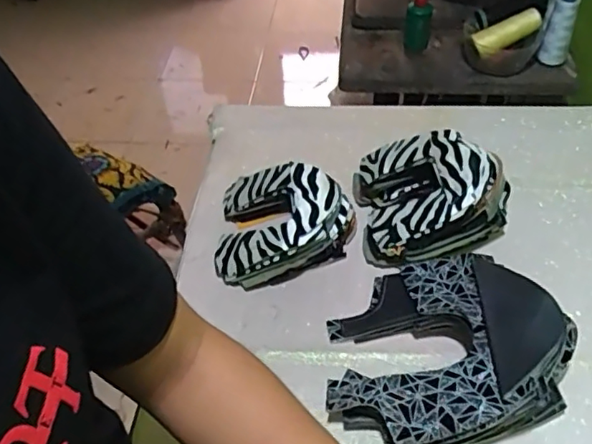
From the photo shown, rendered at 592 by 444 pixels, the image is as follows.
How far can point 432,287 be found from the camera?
1.918ft

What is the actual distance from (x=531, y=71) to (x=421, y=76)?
0.577ft

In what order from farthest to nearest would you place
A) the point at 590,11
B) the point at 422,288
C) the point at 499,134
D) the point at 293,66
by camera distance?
the point at 293,66 > the point at 590,11 > the point at 499,134 > the point at 422,288

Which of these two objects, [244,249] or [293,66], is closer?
[244,249]

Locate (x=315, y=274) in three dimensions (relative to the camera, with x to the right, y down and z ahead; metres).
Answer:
(0.023, 0.062, 0.672)

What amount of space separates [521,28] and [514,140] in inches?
8.72

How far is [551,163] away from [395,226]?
0.278m

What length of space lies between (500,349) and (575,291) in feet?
0.632

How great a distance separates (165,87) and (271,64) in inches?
22.04

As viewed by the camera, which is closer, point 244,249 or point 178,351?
point 178,351

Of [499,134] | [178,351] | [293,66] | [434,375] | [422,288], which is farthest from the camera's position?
[293,66]

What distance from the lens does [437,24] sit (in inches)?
41.27

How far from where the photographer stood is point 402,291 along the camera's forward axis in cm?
61.2

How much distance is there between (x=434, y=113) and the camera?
0.854 meters

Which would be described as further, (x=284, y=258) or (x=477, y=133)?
(x=477, y=133)

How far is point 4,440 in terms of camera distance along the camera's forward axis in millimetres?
203

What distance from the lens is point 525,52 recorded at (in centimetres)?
88.6

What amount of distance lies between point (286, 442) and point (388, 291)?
1.032 ft

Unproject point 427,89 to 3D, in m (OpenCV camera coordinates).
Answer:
(0.217, -0.219, 0.939)

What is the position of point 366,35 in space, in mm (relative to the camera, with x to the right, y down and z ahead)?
(126, -334, 1018)

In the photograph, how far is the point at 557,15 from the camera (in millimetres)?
877

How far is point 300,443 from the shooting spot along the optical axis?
335 millimetres

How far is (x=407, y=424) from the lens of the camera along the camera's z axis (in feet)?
1.621
